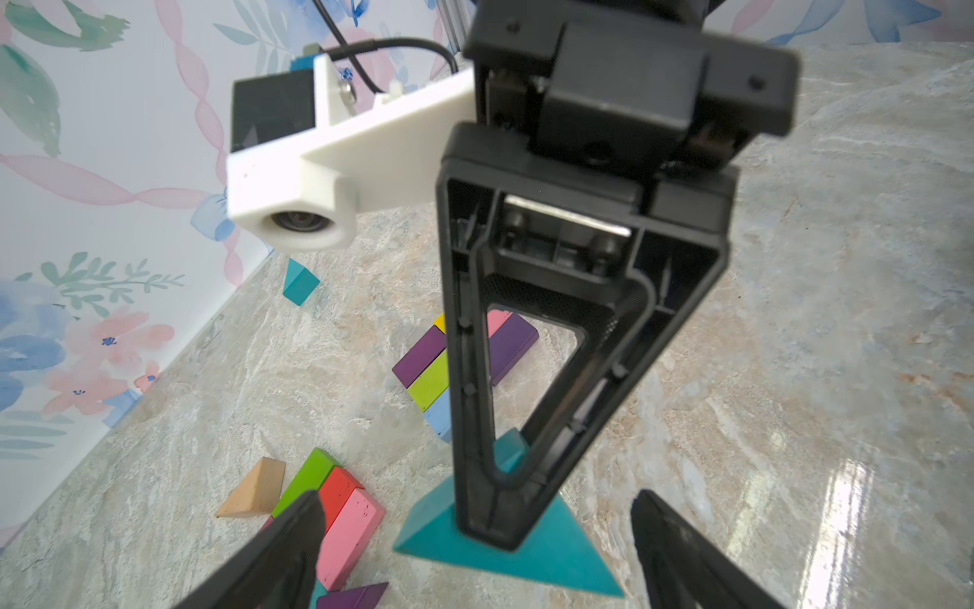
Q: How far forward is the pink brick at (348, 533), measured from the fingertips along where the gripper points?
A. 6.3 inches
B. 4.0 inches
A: B
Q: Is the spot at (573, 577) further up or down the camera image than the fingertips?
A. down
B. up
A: A
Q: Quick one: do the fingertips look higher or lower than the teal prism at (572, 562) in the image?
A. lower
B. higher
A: B
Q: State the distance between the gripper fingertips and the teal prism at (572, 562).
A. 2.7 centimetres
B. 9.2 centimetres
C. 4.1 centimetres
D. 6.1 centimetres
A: C
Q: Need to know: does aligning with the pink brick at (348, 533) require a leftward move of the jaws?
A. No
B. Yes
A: B
